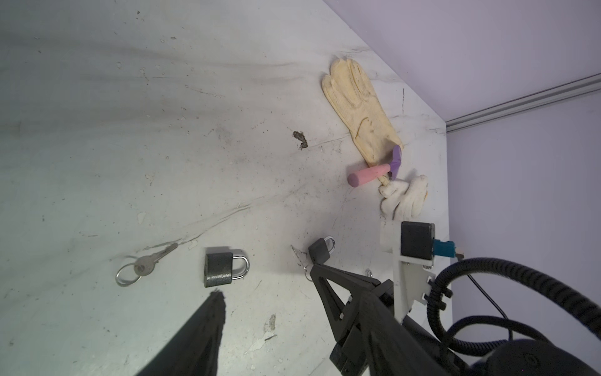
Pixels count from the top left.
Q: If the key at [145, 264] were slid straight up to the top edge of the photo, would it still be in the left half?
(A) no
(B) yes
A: (B)
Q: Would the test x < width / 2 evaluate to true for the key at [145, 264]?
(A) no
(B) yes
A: (B)
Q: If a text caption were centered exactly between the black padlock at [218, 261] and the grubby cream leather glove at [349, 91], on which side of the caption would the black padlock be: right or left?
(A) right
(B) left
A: (B)
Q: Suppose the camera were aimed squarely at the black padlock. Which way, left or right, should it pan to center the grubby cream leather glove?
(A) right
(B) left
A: (A)
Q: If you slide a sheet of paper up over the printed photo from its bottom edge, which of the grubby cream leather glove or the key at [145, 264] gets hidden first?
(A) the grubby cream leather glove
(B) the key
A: (B)
